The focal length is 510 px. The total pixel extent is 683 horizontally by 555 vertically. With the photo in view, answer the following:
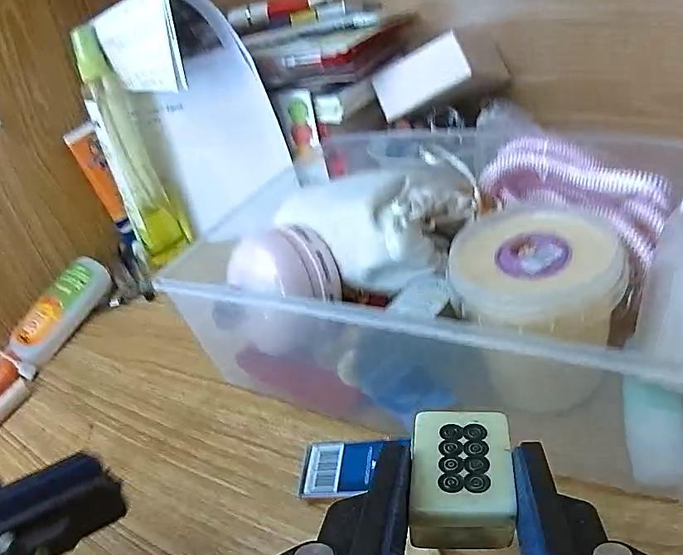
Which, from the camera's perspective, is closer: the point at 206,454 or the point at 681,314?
the point at 681,314

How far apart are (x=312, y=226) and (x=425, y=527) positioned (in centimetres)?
17.5

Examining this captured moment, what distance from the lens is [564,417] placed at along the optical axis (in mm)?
145

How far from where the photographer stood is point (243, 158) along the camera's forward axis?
37.4 centimetres

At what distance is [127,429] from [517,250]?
0.783 feet

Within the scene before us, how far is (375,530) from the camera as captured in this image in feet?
0.272

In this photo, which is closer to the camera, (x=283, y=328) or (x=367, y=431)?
(x=283, y=328)

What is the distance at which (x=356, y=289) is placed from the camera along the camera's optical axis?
25.4cm

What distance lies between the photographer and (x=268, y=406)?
0.847 ft

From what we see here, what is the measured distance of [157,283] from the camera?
24.3cm

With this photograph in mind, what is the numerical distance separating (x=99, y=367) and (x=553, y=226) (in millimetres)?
315

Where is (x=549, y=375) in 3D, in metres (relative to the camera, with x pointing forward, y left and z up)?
(0.135, -0.059, -0.028)

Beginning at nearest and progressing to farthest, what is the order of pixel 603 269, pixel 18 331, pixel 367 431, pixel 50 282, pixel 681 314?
pixel 681 314 → pixel 603 269 → pixel 367 431 → pixel 18 331 → pixel 50 282

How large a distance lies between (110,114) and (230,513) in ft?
1.026

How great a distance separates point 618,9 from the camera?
0.931 ft

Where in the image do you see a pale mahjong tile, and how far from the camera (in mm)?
(462, 474), 110 mm

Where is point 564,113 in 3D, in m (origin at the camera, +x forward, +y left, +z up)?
(0.350, -0.162, 0.130)

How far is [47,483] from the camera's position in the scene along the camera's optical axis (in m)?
0.153
